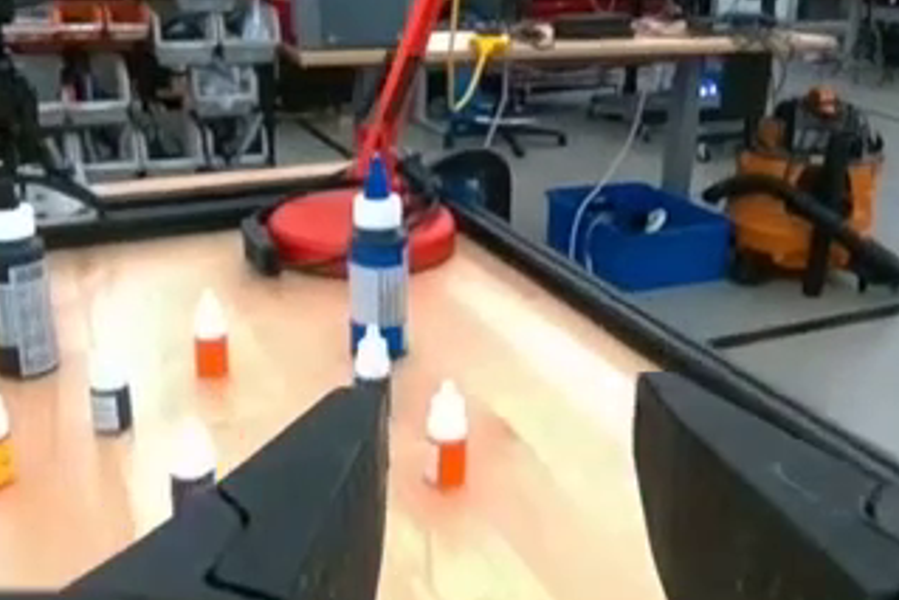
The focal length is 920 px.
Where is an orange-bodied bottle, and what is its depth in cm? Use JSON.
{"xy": [449, 415], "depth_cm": 41.0}
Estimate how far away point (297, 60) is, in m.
2.348
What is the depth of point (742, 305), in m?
2.891
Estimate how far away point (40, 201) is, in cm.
73.5
